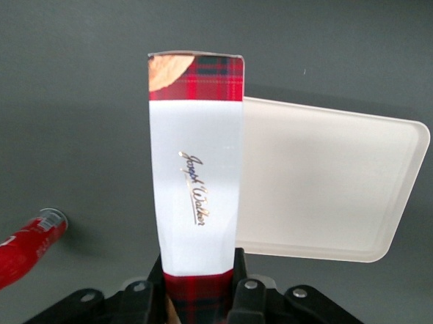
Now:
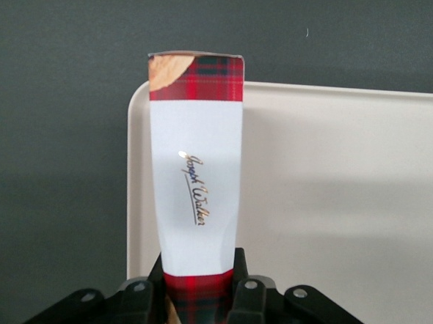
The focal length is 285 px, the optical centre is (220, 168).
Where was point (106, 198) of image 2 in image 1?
hidden
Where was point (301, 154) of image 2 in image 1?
[294, 146]
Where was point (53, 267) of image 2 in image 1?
[136, 206]
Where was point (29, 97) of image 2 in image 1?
[130, 101]
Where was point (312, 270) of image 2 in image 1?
[292, 212]
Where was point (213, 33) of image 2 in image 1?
[251, 72]
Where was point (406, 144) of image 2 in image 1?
[352, 144]
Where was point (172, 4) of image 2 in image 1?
[228, 52]
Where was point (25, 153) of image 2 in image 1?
[124, 136]
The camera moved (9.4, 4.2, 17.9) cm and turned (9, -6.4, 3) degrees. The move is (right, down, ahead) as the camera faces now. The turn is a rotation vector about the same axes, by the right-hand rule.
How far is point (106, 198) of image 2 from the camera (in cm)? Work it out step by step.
Match in image 1: hidden, so can't triangulate
Depth by eye ≈ 28.8 cm
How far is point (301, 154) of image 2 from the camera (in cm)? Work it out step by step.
Match in image 1: (294, 146)
Lens distortion: small
Without the rotation = (294, 146) rotated by (-9, 6.4, -3) degrees = (329, 186)
Parallax in y = 186 - 154 = 32 px
Pixels from centre = 186 - 168 = 18 px
Depth = (focal length × move down - pixels from centre × move ahead) / parallax = (285 × 4.2 - 18 × 17.9) / 32 = (1197 - 322.2) / 32 = 874.8 / 32 = 27.3 cm
